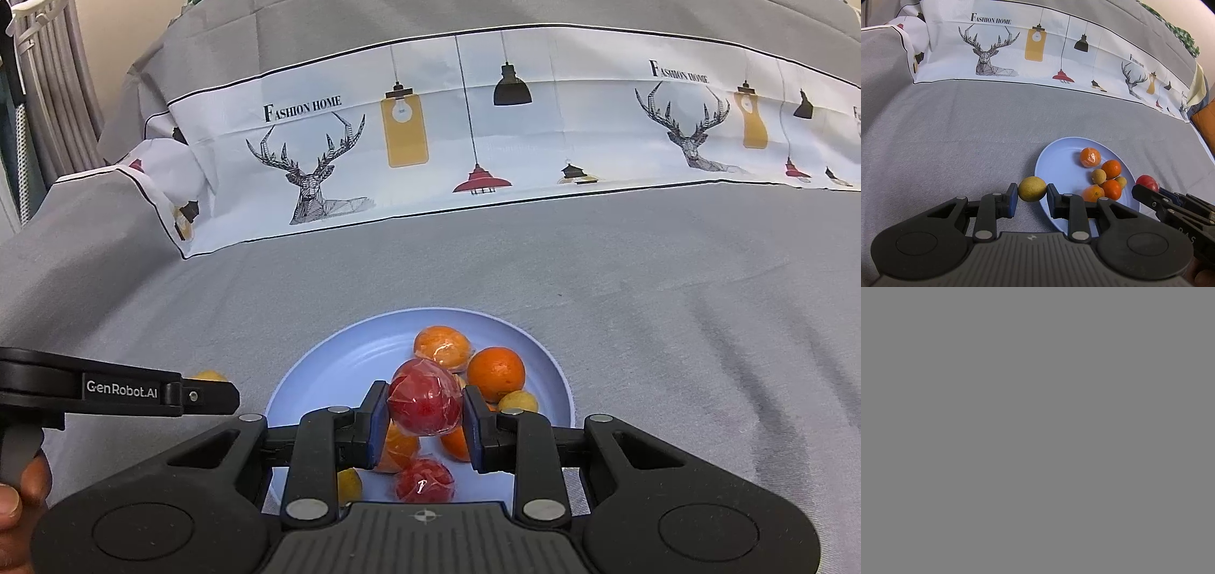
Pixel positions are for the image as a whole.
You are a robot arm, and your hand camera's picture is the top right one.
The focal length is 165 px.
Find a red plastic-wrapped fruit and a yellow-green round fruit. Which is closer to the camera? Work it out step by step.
Red plastic-wrapped fruit: pixel (1147, 182), depth ≈ 16.0 cm
Yellow-green round fruit: pixel (1032, 189), depth ≈ 13.8 cm
Comparison: 13.8 < 16.0
Closer: yellow-green round fruit
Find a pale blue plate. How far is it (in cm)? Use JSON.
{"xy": [1056, 161], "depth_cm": 27.8}
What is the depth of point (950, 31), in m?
0.345
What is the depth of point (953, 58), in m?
0.400
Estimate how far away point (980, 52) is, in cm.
42.6
